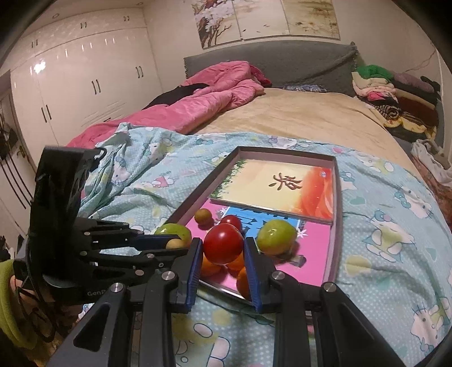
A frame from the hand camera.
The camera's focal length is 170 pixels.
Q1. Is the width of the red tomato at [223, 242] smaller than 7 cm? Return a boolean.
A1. true

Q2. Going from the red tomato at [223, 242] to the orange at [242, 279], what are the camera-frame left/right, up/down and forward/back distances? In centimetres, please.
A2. right by 1.8 cm; down by 4.8 cm; forward by 3.9 cm

